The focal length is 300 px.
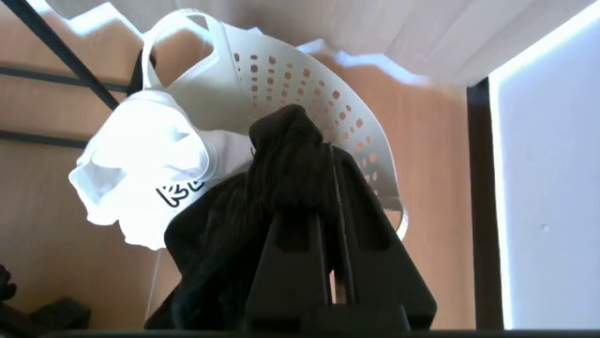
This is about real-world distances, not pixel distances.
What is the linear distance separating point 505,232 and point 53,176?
3.723ft

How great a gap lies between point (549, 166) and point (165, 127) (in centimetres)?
80.3

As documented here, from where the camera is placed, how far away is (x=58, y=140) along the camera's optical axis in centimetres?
75.0

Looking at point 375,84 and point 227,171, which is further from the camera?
point 375,84

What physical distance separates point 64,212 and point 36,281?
0.156 meters

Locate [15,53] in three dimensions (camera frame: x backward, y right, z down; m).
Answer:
(-0.791, -0.749, -0.306)

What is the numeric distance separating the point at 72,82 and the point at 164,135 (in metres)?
0.549

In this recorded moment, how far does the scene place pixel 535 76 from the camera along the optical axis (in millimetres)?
766

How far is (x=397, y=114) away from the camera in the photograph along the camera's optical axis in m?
0.917

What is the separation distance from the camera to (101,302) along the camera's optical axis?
0.683 metres

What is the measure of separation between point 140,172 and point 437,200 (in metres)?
0.759

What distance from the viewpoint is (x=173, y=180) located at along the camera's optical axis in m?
0.420

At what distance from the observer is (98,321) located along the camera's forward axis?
0.674 metres

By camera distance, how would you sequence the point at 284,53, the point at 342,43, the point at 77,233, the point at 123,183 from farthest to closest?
1. the point at 342,43
2. the point at 77,233
3. the point at 284,53
4. the point at 123,183

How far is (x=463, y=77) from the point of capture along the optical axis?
944 mm

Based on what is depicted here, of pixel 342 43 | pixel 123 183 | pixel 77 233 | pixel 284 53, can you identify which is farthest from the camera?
pixel 342 43

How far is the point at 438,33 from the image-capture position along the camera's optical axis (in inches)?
30.91

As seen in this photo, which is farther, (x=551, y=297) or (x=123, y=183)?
(x=551, y=297)

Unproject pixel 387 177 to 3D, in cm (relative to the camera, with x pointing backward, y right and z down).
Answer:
(-52.5, 14.9, 1.4)

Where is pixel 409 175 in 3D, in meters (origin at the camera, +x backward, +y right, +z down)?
(-0.874, 0.309, 0.015)

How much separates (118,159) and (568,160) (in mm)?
860

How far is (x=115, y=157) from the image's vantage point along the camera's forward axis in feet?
1.441
